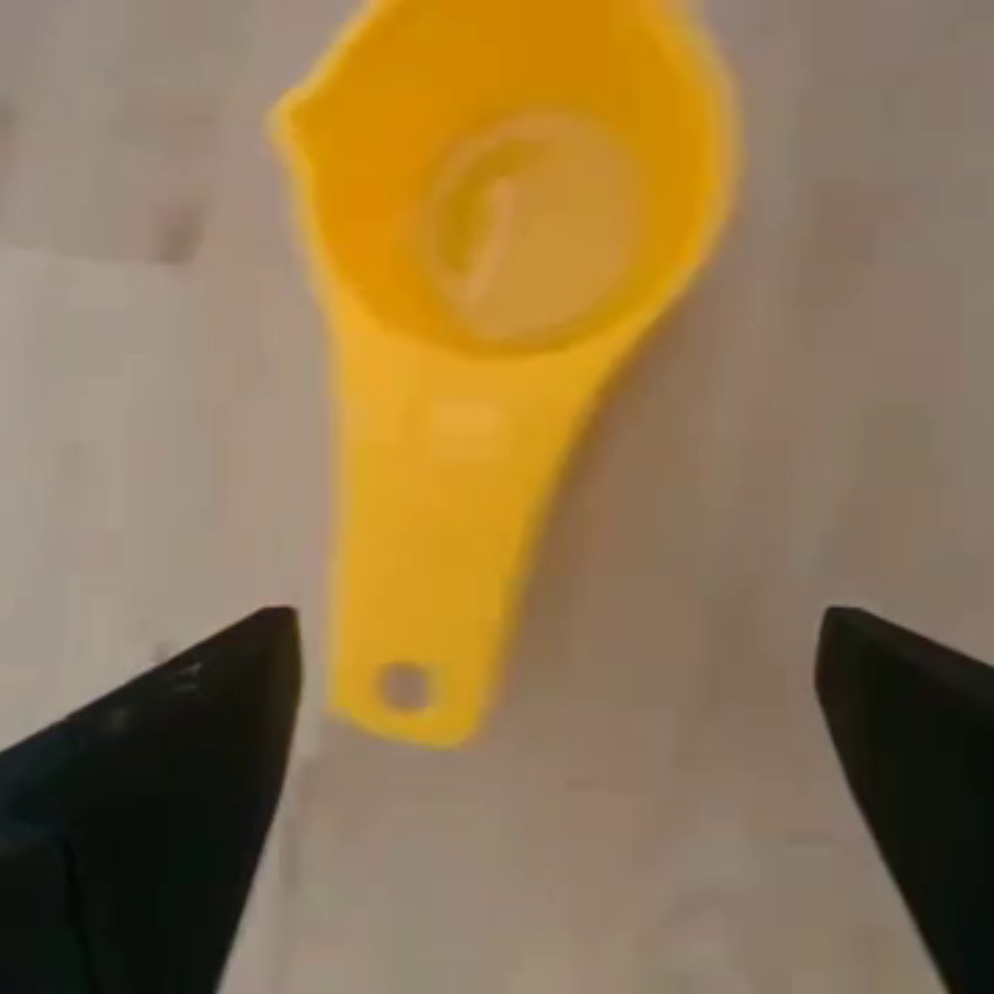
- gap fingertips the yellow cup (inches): 4.5
